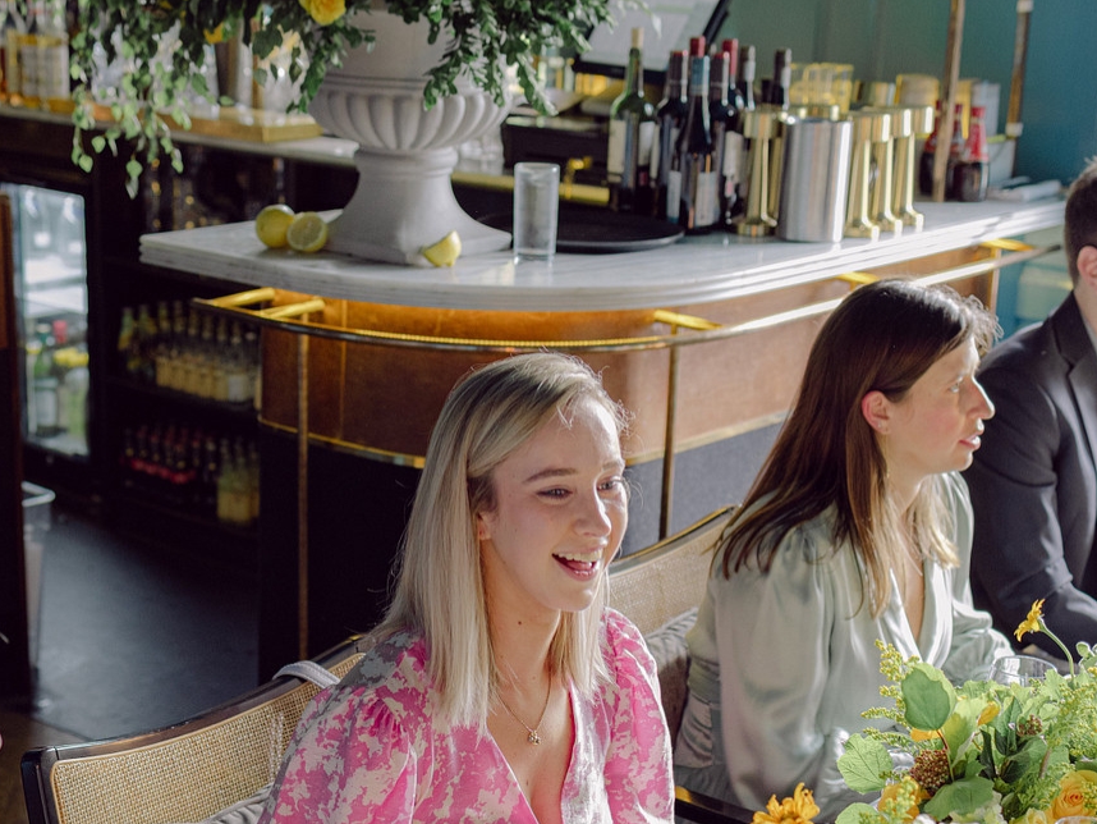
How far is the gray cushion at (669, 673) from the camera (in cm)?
261.7
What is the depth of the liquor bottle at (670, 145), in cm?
380.7
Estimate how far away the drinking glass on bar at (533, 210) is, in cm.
334.4
